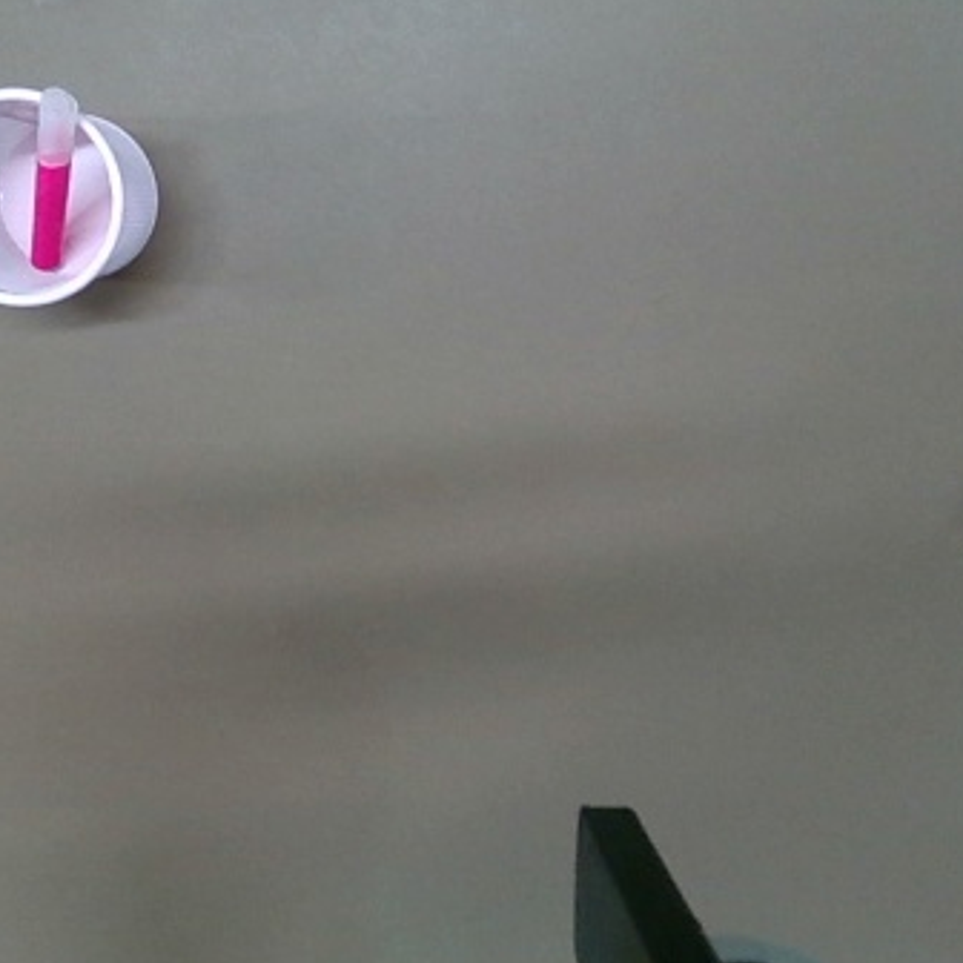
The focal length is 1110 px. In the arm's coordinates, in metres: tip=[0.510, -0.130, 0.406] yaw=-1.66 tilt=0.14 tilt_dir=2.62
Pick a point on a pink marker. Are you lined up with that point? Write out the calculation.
Pink marker: at (58, 116)
Where the gripper would land: (349, 360)
Gap right in the image ≈ -0.111 m
Gap up in the image ≈ 0.119 m
Image right, in the arm's axes = (cos(yaw), sin(yaw)) = (cos(-1.66), sin(-1.66)) = (-0.089, -0.996)
Image up, in the arm's axes = (-sin(yaw), cos(yaw)) = (0.996, -0.089)
Move = gap right × image right + gap up × image up = -0.111 × (-0.089, -0.996) + 0.119 × (0.996, -0.089) = (0.128, 0.100) m
Target = tip + move = (0.510, -0.130) + (0.128, 0.100) = (0.638, -0.030) m
Distance to move = √(0.128² + 0.100²) = 0.162 m
Lined up (within 0.02 m)? 0.162 ≥ 0.02, so no
